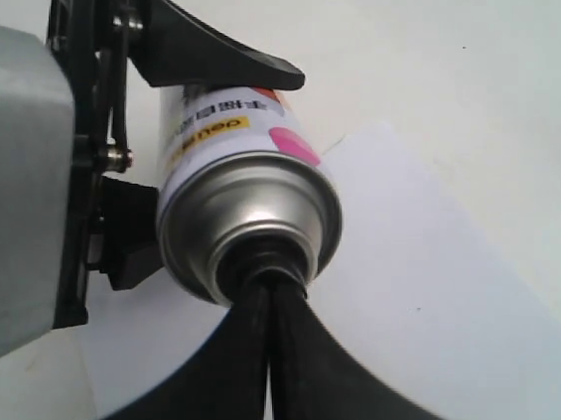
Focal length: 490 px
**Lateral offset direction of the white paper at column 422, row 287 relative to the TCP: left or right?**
right

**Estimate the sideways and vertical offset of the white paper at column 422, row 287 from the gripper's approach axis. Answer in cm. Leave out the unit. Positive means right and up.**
8.2, -5.3

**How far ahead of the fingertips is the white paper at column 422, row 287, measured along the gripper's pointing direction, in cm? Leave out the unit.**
12.2

